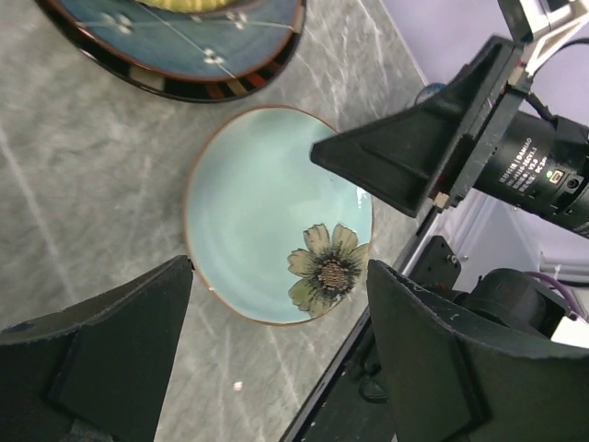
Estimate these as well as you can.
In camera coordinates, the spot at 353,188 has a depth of 38.2 cm.
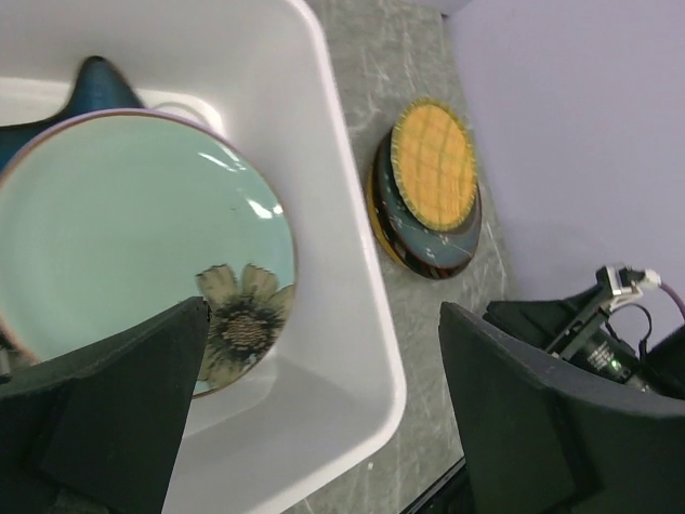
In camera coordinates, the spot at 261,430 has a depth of 33.5 cm.
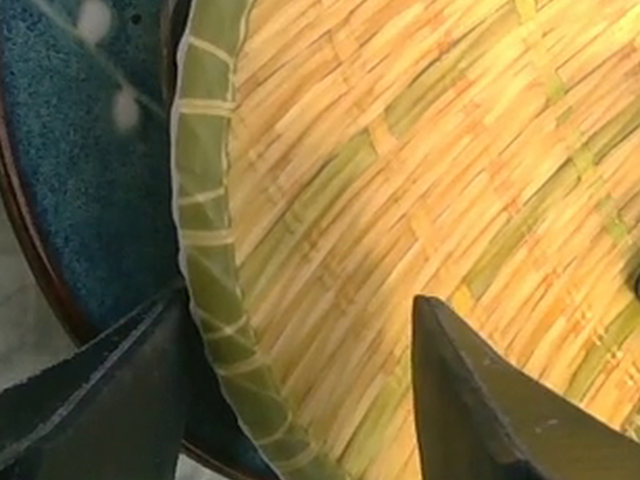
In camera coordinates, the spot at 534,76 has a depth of 19.6 cm.
